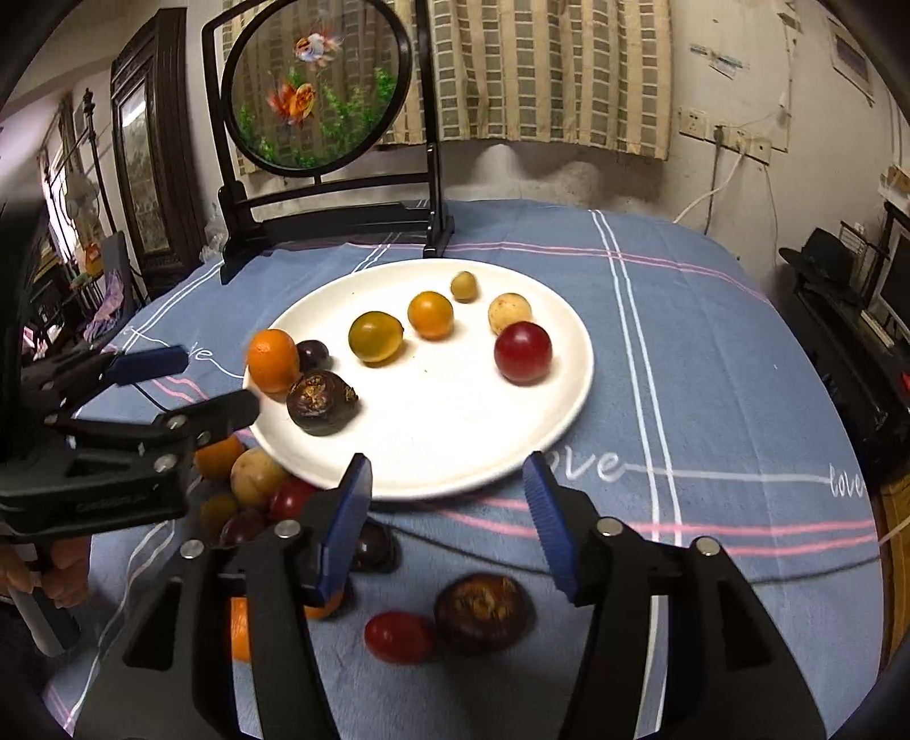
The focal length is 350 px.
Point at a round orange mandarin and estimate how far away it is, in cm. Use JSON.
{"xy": [273, 360], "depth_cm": 21.3}
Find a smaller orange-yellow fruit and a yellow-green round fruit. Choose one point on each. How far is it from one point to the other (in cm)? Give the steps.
Smaller orange-yellow fruit: at (431, 315), depth ≈ 27.2 cm
Yellow-green round fruit: at (376, 336), depth ≈ 25.2 cm
Difference in the image plane ≈ 4.4 cm
Depth difference = 27.2 - 25.2 = 2.0 cm
Straight-line distance = sqrt(difference in the image plane^2 + depth difference^2) = sqrt(4.4^2 + 2.0^2) = 4.8 cm
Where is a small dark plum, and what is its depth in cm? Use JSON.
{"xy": [314, 354], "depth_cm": 24.9}
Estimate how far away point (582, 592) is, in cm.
6.2
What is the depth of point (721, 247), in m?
0.43
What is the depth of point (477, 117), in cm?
79.5
